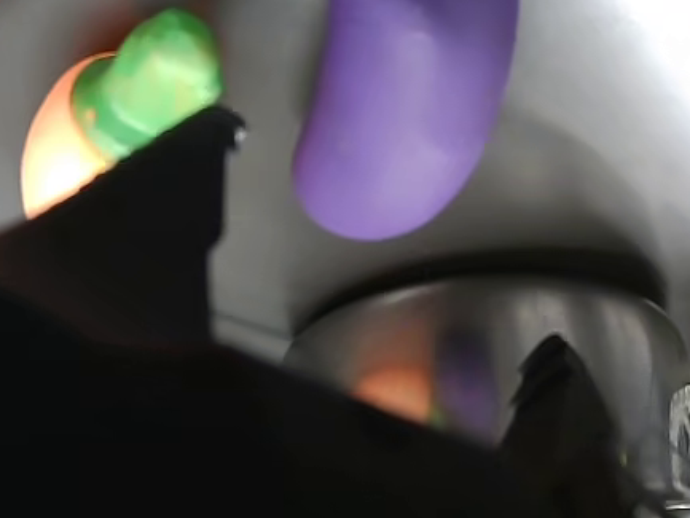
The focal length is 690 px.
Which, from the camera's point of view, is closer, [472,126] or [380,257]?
[472,126]

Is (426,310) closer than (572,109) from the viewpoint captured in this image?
No

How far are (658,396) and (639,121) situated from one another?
0.10m

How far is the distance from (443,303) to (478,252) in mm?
25

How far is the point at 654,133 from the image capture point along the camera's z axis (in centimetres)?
19.2

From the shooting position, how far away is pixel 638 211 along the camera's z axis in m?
0.23

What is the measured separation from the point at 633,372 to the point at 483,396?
0.06 m

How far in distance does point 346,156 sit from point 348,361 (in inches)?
4.22

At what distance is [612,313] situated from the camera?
237mm

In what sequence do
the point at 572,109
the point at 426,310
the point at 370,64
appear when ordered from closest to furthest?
the point at 370,64
the point at 572,109
the point at 426,310

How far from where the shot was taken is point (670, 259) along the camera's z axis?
255 mm

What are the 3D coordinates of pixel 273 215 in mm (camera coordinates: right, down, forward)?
(-24, -15, 233)

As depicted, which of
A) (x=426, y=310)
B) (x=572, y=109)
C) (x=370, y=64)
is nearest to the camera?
(x=370, y=64)

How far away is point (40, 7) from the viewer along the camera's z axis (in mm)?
157

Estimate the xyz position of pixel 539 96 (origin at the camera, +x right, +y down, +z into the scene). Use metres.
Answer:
(0.054, -0.045, 0.182)

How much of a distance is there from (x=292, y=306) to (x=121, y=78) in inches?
6.42

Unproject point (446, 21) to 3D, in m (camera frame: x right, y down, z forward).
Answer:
(0.019, -0.046, 0.126)

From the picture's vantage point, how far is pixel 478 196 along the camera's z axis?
0.728ft

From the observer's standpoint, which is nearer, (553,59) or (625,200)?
(553,59)

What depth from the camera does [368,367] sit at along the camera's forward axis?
24.0 centimetres

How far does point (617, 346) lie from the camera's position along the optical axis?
22.8cm

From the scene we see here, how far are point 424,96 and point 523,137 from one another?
0.07m

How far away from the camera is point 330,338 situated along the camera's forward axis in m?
0.26
